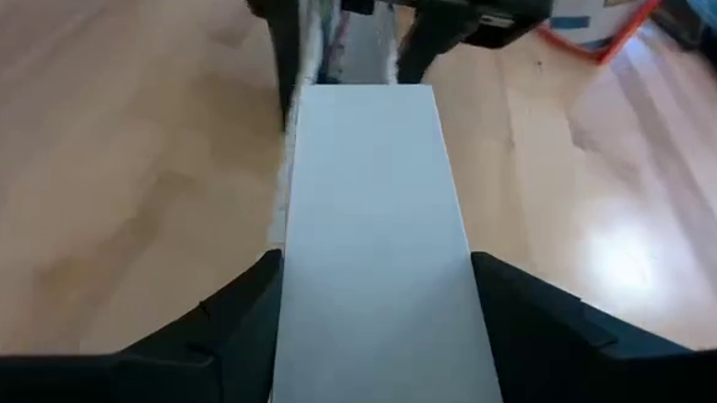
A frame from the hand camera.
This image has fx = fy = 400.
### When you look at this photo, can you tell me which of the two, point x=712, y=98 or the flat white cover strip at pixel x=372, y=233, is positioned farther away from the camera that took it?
Point x=712, y=98.

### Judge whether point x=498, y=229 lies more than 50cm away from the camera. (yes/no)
No.

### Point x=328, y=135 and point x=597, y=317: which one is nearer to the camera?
Point x=597, y=317.

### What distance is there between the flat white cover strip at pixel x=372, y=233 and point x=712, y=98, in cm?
37.7cm.

